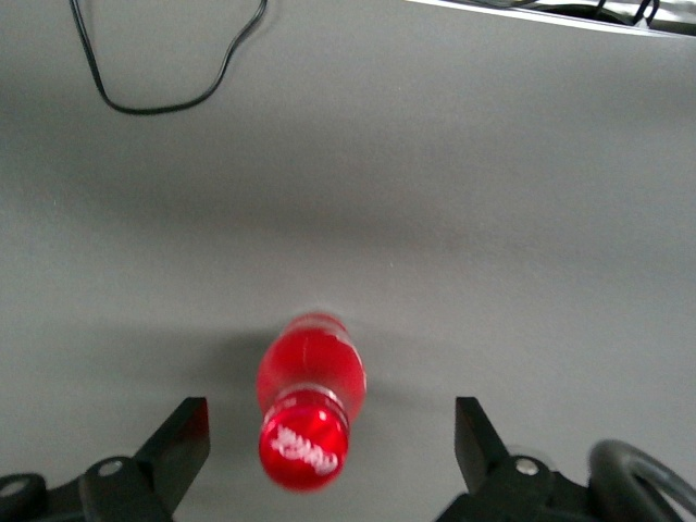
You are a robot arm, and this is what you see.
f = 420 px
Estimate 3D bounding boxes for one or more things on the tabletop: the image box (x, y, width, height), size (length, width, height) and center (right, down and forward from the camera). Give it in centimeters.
red bottle: [257, 313, 109, 179], [4.2, 4.2, 18.5], [-1.8, 4.7, 20.7] cm

